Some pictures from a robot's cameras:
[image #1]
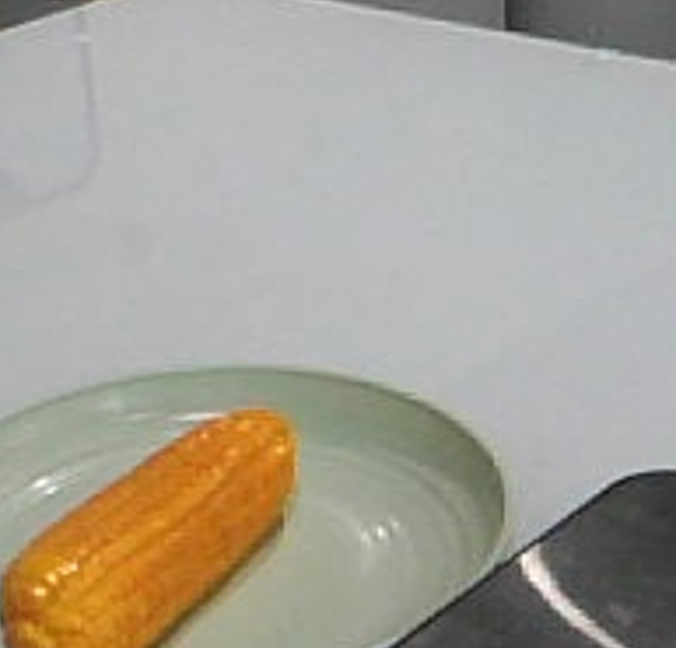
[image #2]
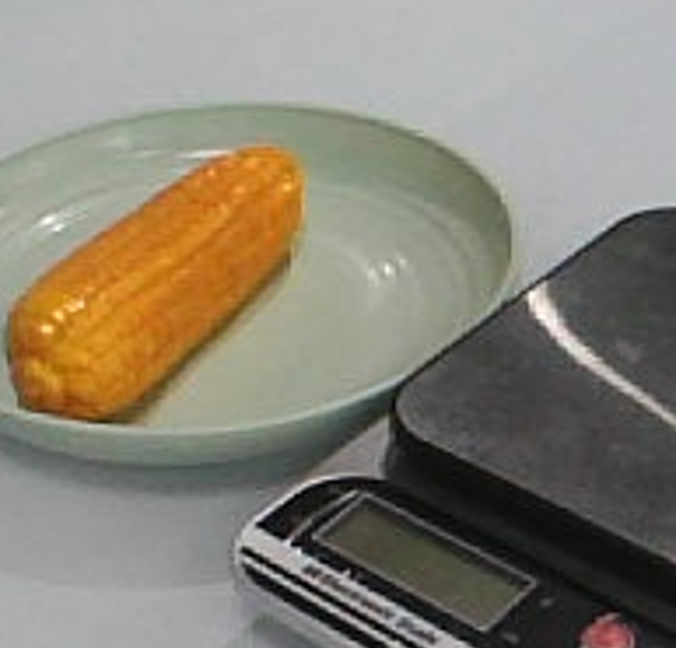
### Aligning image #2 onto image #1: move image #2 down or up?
down

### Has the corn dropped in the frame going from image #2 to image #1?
yes

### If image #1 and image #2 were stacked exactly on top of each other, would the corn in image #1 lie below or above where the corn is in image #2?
below

